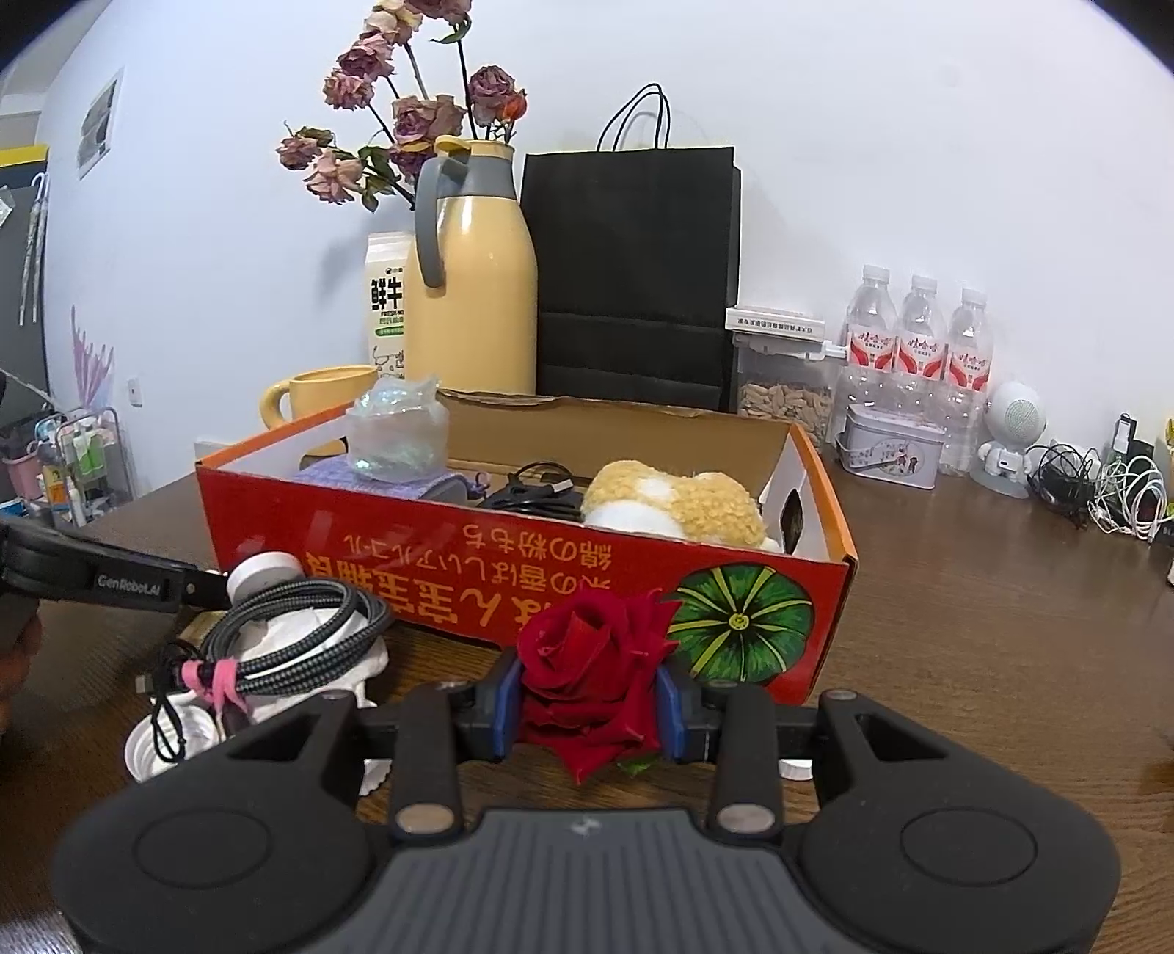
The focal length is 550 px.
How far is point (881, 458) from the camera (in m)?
0.49
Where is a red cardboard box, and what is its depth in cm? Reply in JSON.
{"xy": [467, 571], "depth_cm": 21.8}
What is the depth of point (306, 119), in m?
0.70
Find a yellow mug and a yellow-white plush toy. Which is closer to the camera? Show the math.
Yellow mug: at (323, 389), depth ≈ 46.5 cm
Yellow-white plush toy: at (629, 494), depth ≈ 27.2 cm
Compare the depths: 27.2 < 46.5
Answer: yellow-white plush toy
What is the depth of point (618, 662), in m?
0.12
